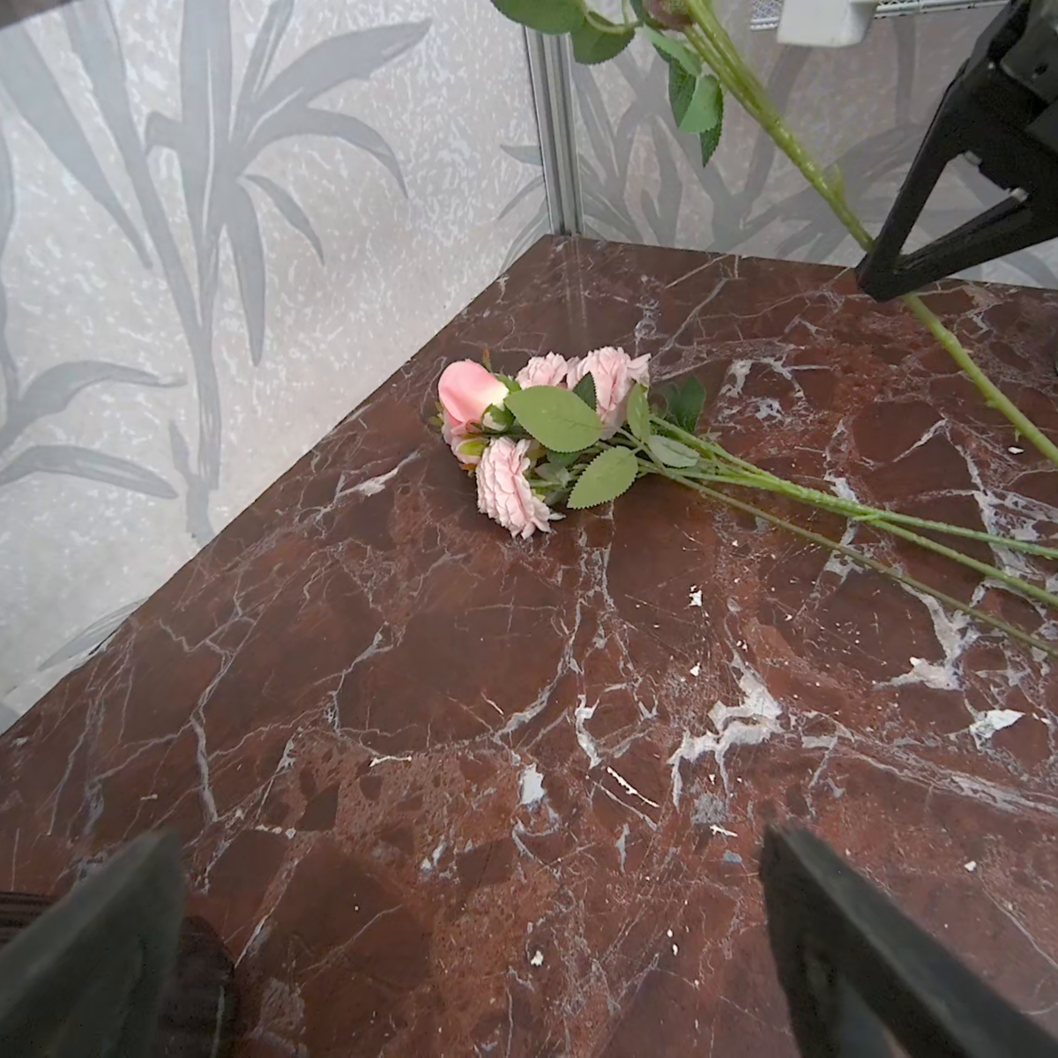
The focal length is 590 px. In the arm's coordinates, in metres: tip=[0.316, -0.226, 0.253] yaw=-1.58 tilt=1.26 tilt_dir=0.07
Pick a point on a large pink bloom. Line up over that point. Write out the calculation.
Large pink bloom: at (507, 501)
Spot straight below the gripper: (607, 1045)
Error right in the image ≈ -0.021 m
Error up in the image ≈ 0.282 m
Image right, in the arm's axes = (cos(yaw), sin(yaw)) = (cos(-1.58), sin(-1.58)) = (-0.009, -1.000)
Image up, in the arm's axes = (-sin(yaw), cos(yaw)) = (1.000, -0.009)
Move = error right × image right + error up × image up = -0.021 × (-0.009, -1.000) + 0.282 × (1.000, -0.009) = (0.282, 0.018) m
New position = tip + move = (0.316, -0.226) + (0.282, 0.018) = (0.598, -0.208) m
Distance to move = √(0.282² + 0.018²) = 0.283 m
Lined up to begin with (within 0.02 m)? 0.283 ≥ 0.02, so no
